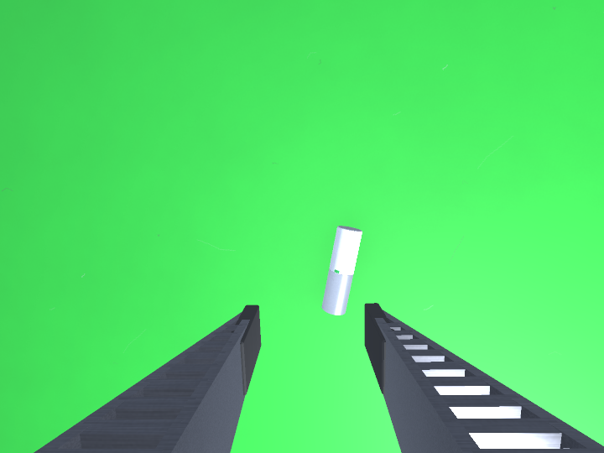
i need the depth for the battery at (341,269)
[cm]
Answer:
15.0 centimeters
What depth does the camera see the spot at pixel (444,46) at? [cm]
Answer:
14.4 centimeters
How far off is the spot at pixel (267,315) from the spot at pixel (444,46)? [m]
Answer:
0.184 meters
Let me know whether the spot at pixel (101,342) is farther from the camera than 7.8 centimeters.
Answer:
Yes
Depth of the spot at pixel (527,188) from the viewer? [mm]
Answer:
152 millimeters
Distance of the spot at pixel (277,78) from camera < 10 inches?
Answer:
Yes
